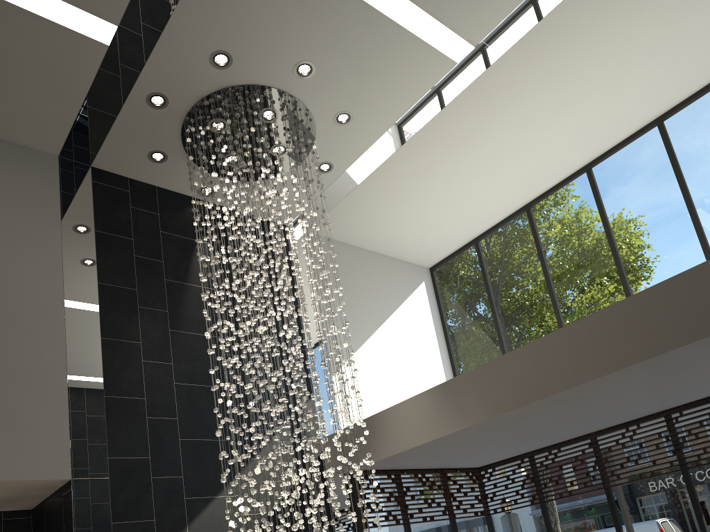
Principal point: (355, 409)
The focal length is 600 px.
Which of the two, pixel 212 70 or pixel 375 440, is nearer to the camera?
pixel 212 70

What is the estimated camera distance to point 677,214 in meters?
6.43

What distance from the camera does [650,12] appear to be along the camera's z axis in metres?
5.24

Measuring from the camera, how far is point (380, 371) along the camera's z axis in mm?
7658

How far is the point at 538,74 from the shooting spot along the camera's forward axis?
5717mm

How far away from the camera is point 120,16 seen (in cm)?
447

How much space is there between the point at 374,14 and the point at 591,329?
307cm

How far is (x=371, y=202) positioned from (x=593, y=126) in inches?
102

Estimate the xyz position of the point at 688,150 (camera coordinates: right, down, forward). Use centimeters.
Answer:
(356, -276, 638)

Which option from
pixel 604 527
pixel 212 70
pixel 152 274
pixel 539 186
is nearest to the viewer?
pixel 212 70

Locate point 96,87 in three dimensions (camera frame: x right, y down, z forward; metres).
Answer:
(-2.18, -2.71, 5.03)

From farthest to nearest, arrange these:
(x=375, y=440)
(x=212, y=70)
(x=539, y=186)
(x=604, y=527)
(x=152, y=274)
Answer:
(x=539, y=186), (x=604, y=527), (x=375, y=440), (x=152, y=274), (x=212, y=70)

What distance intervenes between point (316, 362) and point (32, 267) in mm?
3038

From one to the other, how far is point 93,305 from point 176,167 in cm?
175

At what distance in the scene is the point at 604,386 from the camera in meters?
4.89

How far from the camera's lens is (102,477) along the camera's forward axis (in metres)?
5.02

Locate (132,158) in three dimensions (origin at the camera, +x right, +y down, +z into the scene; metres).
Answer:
(-2.19, -2.47, 5.89)

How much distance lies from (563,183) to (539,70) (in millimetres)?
2014

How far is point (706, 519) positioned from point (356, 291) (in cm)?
479

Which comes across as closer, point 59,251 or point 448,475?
point 59,251

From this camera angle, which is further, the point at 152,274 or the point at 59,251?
the point at 152,274

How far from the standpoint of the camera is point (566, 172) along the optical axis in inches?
288

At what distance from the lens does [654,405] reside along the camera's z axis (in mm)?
6019
